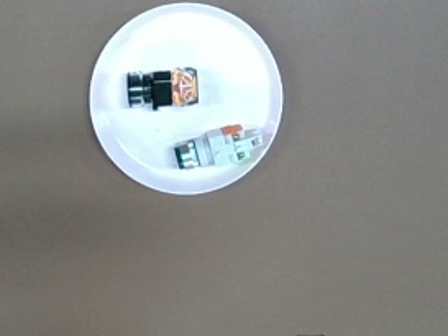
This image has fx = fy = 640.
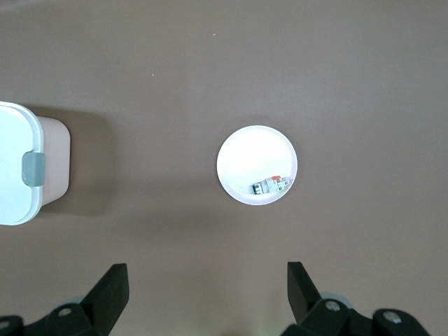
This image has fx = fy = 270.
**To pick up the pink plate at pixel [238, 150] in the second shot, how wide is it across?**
7.4 inches.

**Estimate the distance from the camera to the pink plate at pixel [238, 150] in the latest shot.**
25.1 inches.

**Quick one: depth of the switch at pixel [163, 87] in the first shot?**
24.3 inches.

